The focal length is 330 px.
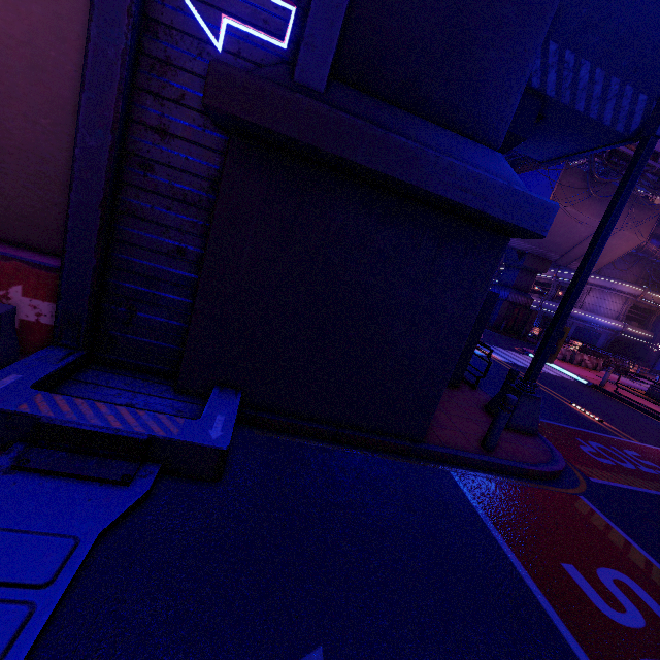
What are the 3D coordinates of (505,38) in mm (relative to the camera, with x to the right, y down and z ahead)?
(2275, -3769, 4270)

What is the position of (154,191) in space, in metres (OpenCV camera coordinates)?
(-2.21, -1.74, 4.15)

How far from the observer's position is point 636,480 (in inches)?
286

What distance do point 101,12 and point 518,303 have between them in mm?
34368

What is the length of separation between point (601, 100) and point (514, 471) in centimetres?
841

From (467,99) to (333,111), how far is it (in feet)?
6.86

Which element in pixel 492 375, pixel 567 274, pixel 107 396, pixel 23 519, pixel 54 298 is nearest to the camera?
pixel 23 519

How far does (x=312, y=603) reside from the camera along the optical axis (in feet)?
8.77

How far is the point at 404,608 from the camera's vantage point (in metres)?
2.87

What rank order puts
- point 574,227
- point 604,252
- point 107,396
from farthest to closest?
point 604,252 > point 574,227 > point 107,396

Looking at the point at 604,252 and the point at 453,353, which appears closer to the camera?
the point at 453,353

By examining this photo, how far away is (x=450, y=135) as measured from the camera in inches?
174

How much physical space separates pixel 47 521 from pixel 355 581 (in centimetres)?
258

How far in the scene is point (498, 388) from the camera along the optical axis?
11.1 meters

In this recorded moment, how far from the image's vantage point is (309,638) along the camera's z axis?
95.8 inches

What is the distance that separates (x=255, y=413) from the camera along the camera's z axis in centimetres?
473

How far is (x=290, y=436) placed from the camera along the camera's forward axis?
477 centimetres

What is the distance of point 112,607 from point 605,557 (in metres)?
5.69

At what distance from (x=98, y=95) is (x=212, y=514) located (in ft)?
15.1

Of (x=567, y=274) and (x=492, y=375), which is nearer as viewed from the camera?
(x=492, y=375)

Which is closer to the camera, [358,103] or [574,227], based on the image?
[358,103]

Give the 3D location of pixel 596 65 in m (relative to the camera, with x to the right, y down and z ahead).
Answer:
(5.63, -5.58, 6.96)

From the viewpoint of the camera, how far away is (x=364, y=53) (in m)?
4.10
